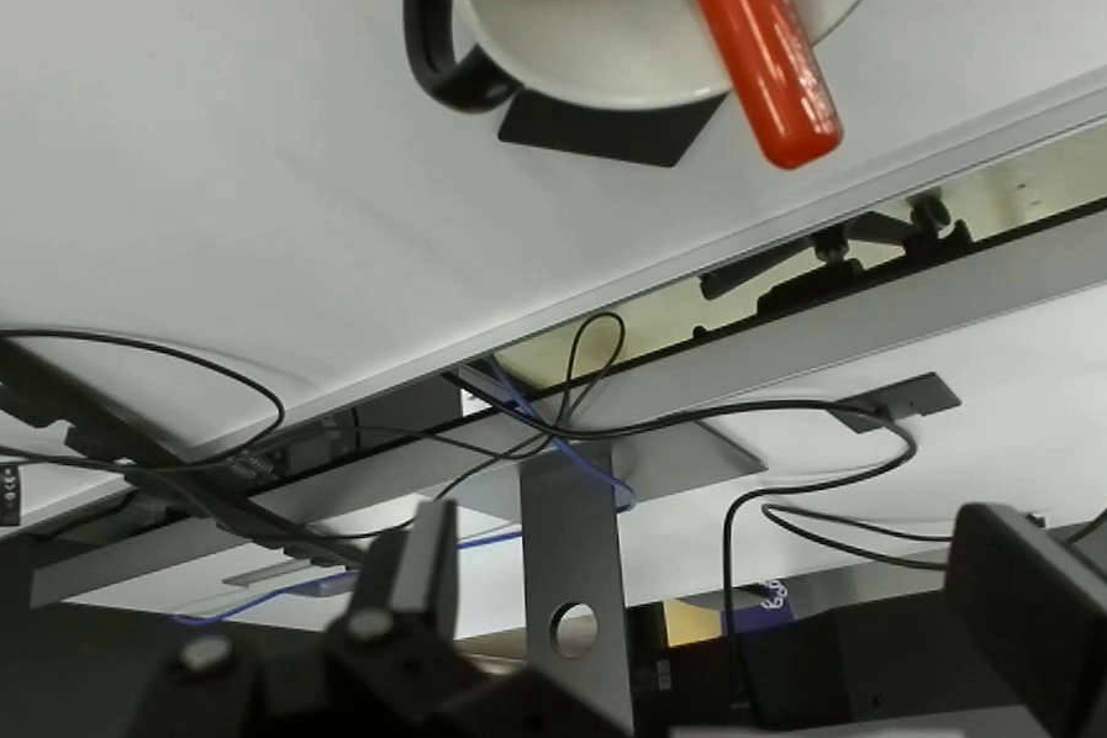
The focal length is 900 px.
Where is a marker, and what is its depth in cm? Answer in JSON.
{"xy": [768, 75], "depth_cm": 19.5}
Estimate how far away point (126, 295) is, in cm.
45.5
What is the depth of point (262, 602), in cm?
109.6
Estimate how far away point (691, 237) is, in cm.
43.3
